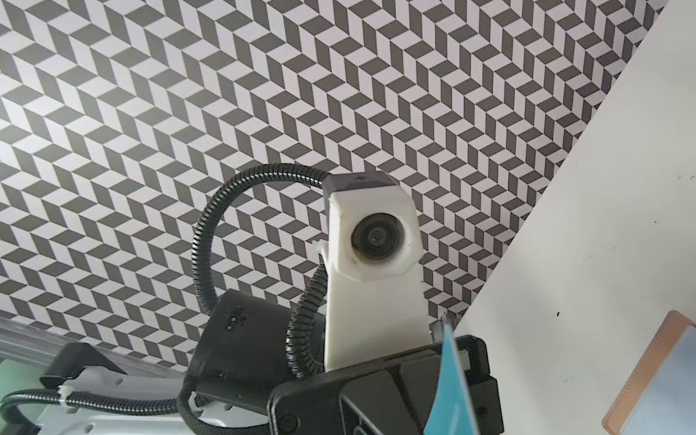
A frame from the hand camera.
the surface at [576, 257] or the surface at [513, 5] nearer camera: surface at [576, 257]
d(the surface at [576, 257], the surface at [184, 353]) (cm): 60.4
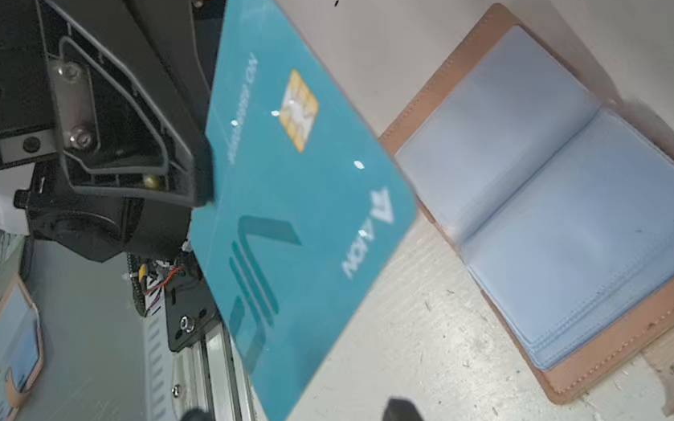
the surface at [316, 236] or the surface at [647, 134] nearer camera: surface at [316, 236]
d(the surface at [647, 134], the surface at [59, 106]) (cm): 24.2
